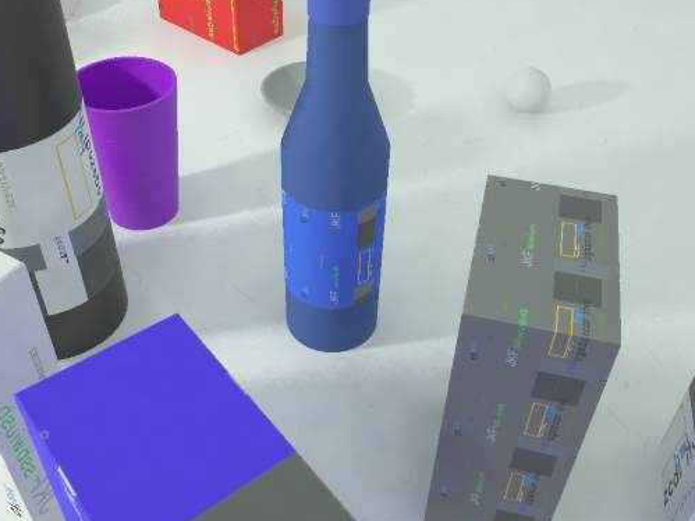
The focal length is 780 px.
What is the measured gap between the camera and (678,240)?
583 mm

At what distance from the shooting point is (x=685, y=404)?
41.2 centimetres

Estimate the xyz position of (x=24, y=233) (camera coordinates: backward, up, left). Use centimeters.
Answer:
(-41.2, 1.5, 17.3)

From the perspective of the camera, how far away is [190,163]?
2.090ft

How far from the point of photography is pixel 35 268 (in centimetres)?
42.9

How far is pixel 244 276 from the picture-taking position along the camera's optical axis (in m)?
0.541

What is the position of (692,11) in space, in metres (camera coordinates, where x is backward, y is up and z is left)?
(-0.877, 0.282, -0.391)

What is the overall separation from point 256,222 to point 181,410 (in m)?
0.365

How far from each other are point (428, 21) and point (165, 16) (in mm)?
284

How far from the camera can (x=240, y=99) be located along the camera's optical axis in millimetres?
712

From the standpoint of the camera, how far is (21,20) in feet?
1.142

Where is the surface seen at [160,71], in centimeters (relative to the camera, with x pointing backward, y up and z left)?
(-54.2, 13.3, 13.1)

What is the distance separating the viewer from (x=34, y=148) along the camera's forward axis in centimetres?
38.5

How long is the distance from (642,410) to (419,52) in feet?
1.488

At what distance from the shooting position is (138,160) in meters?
0.525

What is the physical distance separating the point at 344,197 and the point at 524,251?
0.120 m

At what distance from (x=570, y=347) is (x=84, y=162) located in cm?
27.5
